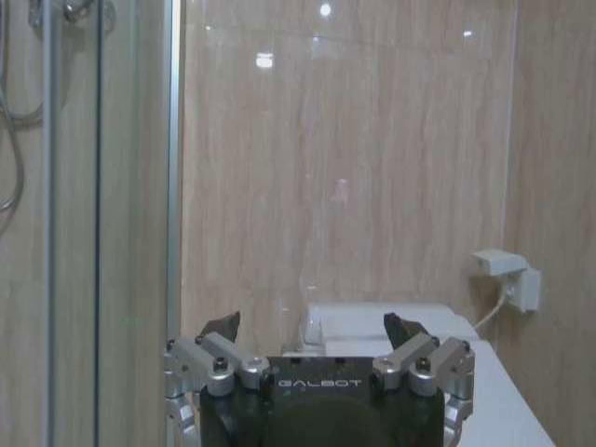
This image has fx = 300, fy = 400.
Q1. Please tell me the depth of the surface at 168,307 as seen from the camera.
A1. 86.5cm.

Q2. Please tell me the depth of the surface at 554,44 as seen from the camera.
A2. 86.6cm.

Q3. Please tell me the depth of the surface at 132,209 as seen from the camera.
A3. 67.3cm.

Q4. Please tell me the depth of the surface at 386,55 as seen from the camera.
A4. 96.4cm.

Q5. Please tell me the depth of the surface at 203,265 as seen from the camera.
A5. 89.2cm.

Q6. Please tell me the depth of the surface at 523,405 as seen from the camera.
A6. 58.0cm.

